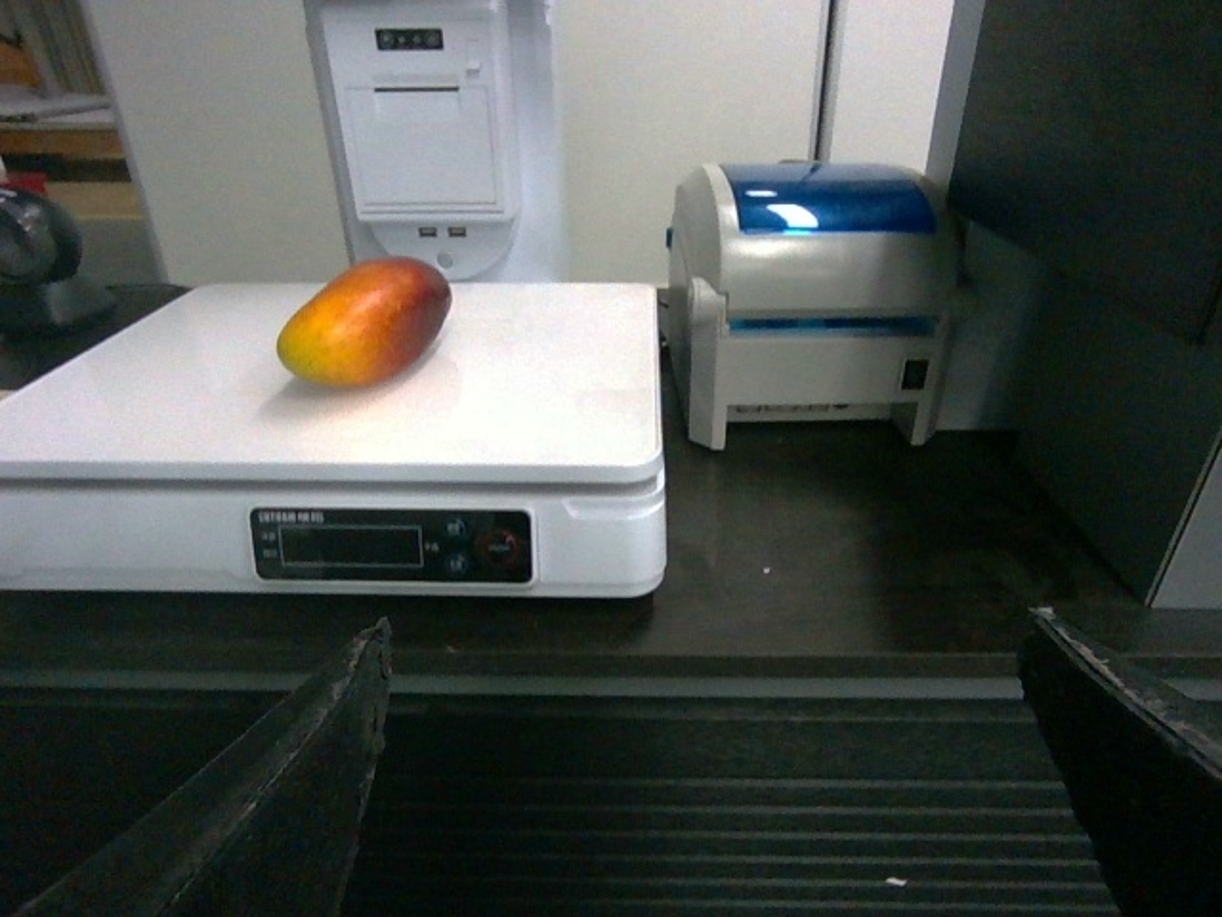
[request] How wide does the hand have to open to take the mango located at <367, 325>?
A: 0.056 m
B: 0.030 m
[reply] A: 0.056 m
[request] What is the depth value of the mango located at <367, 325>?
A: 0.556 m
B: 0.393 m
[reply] B: 0.393 m
